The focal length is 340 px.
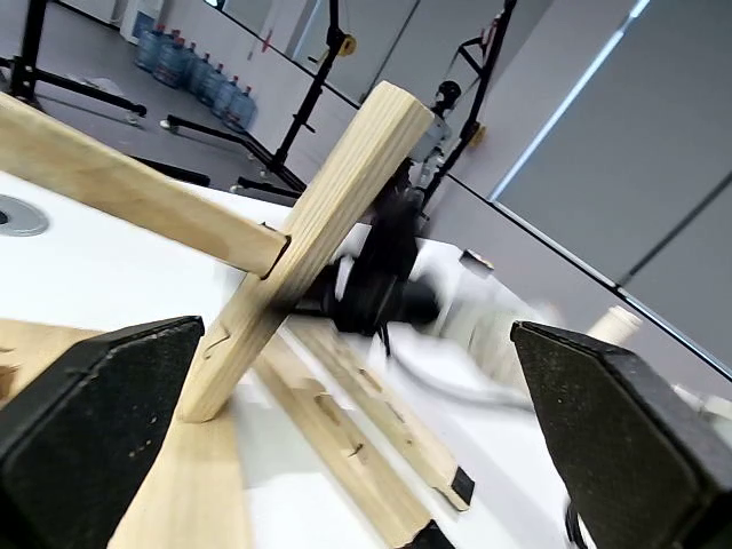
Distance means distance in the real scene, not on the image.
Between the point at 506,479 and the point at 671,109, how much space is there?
8.680 feet

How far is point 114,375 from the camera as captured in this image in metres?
0.064

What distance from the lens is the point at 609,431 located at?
61 millimetres

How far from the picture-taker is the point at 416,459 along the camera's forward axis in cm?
30.9

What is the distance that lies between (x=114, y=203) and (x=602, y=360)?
17.4cm

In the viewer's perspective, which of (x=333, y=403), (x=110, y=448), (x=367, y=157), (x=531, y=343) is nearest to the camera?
(x=110, y=448)

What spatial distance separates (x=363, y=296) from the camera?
21.6 centimetres

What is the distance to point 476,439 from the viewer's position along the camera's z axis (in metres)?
0.414

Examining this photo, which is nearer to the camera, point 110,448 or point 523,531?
point 110,448

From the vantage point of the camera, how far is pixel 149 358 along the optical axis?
0.075m

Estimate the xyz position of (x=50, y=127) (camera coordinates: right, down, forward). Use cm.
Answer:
(-11.3, -6.2, 12.4)

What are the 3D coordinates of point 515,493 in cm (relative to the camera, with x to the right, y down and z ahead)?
(16.3, 21.2, 38.1)

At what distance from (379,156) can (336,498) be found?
209mm

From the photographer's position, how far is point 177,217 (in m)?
0.157

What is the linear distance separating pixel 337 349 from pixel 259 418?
0.459ft

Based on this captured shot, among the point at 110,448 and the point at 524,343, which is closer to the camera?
the point at 110,448

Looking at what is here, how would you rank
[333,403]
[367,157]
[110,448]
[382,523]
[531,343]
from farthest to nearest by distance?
[333,403]
[382,523]
[367,157]
[531,343]
[110,448]

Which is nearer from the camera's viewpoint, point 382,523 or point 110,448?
point 110,448

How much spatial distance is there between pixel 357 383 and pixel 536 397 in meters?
0.269

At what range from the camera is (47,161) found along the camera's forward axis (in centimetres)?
12.7

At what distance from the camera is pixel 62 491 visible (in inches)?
2.09

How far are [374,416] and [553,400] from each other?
0.264 m

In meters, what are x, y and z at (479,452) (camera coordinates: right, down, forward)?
(0.131, 0.175, 0.398)
